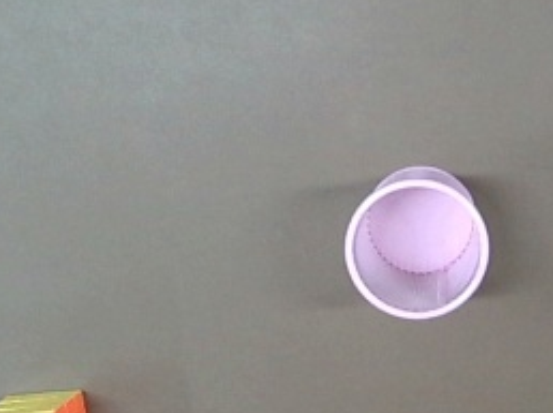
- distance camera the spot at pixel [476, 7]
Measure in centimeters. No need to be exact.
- 58 cm
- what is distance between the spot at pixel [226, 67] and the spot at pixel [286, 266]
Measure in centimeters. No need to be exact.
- 15 cm
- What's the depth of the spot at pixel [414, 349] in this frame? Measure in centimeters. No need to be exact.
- 63 cm
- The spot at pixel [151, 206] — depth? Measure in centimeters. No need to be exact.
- 65 cm
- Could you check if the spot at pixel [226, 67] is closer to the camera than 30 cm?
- no
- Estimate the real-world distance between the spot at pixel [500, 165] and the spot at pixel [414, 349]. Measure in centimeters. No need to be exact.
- 15 cm
